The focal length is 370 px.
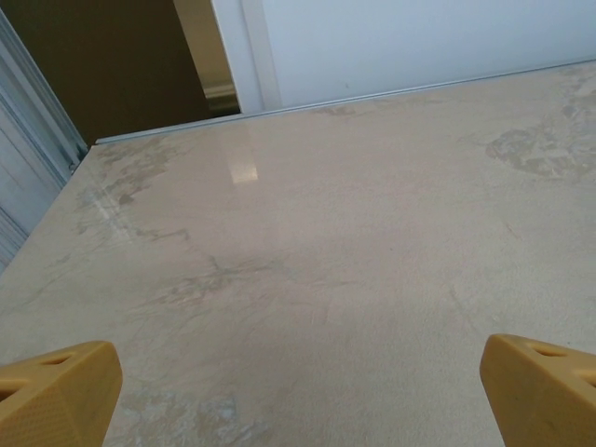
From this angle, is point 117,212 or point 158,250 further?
point 117,212

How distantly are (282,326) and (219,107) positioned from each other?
417 mm

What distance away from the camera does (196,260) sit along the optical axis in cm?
29.5

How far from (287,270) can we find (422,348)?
107mm

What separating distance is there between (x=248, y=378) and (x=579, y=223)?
0.26 metres

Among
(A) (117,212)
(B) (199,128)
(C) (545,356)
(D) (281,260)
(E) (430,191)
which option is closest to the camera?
(C) (545,356)

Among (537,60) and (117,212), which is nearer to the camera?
(117,212)

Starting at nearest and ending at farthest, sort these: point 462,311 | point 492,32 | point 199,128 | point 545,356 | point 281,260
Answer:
point 545,356, point 462,311, point 281,260, point 199,128, point 492,32

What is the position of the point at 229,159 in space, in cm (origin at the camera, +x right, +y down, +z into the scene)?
(-7.1, -7.0, 40.0)

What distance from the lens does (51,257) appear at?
0.33 m

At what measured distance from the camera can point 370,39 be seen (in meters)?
0.50

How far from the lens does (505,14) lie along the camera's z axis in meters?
0.48

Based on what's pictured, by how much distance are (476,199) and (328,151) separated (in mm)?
153

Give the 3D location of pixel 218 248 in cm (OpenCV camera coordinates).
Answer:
(-6.3, 2.1, 30.2)

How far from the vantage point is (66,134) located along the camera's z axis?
1.597ft

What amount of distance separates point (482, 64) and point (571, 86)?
15.4cm

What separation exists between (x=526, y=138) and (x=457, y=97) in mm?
105

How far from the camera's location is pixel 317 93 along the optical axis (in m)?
0.55

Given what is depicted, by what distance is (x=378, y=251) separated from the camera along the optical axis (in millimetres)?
272

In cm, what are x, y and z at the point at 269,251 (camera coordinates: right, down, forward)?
(-2.0, 2.3, 28.9)

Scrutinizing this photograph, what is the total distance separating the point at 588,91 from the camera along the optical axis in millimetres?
386

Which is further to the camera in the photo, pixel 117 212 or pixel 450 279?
pixel 117 212

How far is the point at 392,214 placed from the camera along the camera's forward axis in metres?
0.30
